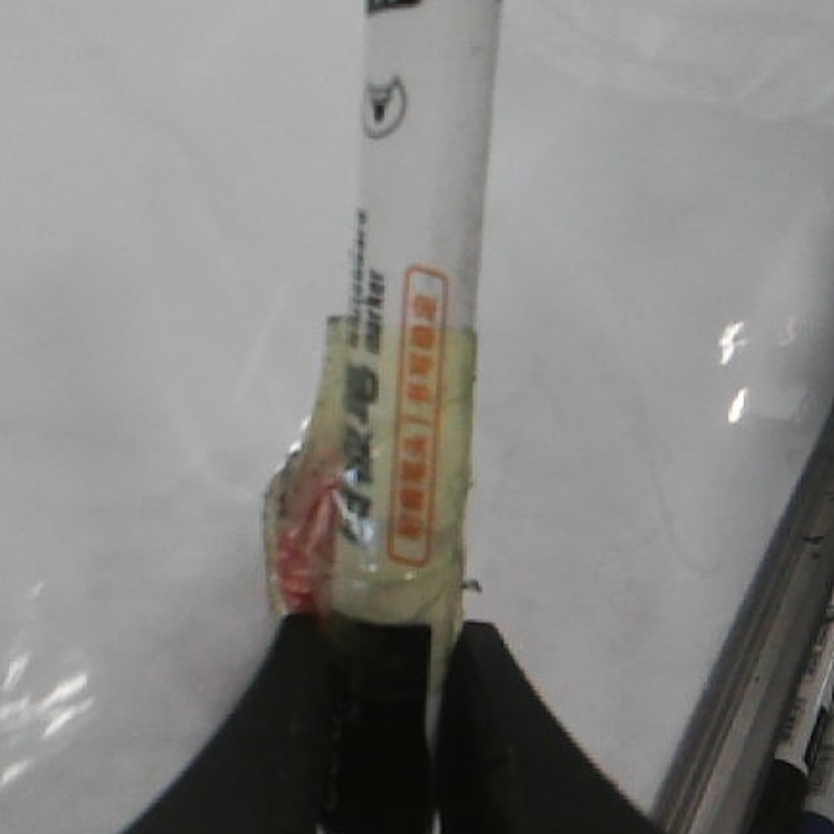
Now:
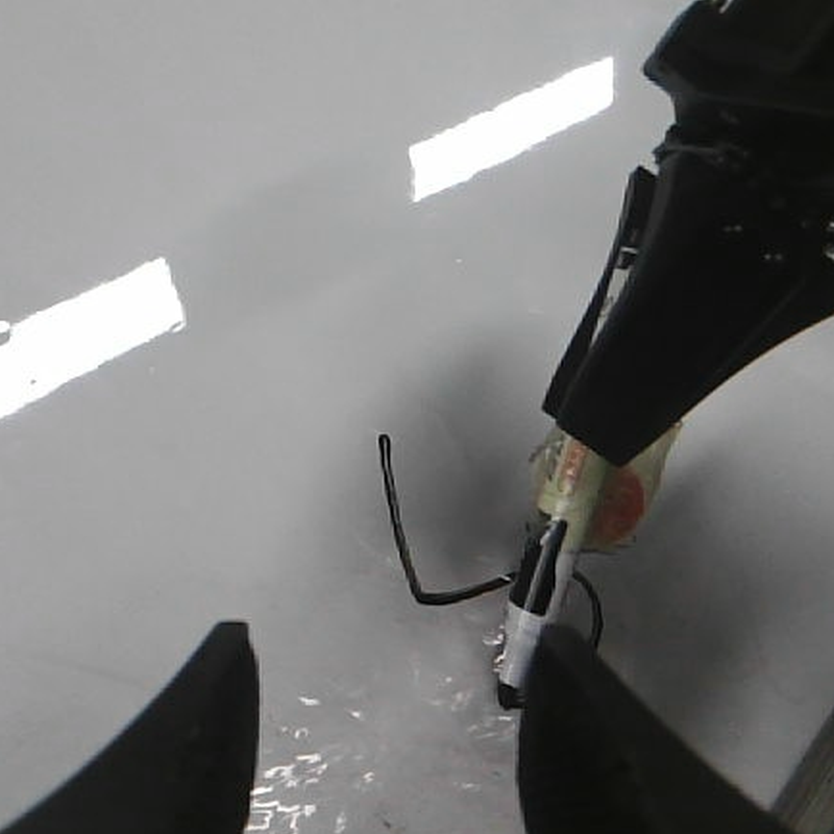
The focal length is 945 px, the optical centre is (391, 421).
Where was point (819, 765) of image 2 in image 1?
[743, 659]
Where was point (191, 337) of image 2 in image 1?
out of view
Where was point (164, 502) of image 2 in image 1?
out of view
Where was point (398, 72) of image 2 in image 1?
out of view
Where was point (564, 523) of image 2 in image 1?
moved
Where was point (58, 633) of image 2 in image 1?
out of view
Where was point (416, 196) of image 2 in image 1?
out of view
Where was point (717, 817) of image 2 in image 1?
on the gripper
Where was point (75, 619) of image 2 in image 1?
out of view
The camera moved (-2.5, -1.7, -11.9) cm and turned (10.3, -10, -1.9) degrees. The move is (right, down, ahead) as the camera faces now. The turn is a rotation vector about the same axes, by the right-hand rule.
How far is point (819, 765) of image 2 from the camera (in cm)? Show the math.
Match in image 1: (743, 659)
Lens distortion: small
Corrected for the turn = (743, 659) rotated by (-10.3, 10, 1.9) degrees = (967, 899)
Disparity in x = 967 - 819 = 148 px
Pixels from centre = 967 - 391 = 576 px
Depth = (focal length * move right - pixels from centre * move ahead) / disparity = (945 * (-2.5) - 576 * (-11.9)) / 148 = (-2362.5 - (-6854.4)) / 148 = 4491.9 / 148 = 30.4 cm
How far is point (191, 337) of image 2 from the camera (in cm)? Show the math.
Match in image 1: out of view, so can't triangulate
Estimated depth ~ 28.8 cm
